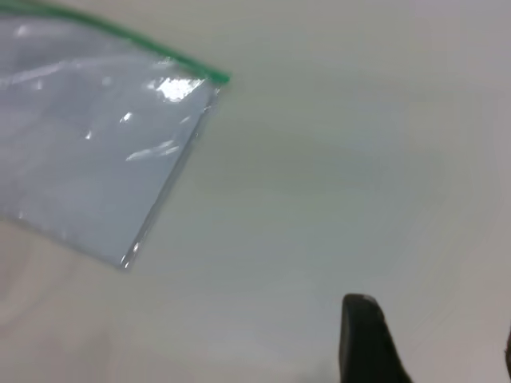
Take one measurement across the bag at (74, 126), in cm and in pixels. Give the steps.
True span ≈ 23.1 cm
Edge pixels: (29, 226), (120, 27)
Span in pixels = √((120 − 29)² + (226 − 27)²) = 219 px
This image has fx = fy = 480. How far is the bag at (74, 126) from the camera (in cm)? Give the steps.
Depth = focal length × true span / span in pixels = 480 × 23.1 / 219 = 50.6 cm
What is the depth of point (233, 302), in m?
0.415
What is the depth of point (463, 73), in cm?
49.2
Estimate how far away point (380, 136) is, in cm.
46.9
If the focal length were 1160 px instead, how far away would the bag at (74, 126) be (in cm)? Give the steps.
Depth = focal length × true span / span in pixels = 1160 × 23.1 / 219 = 122.4 cm
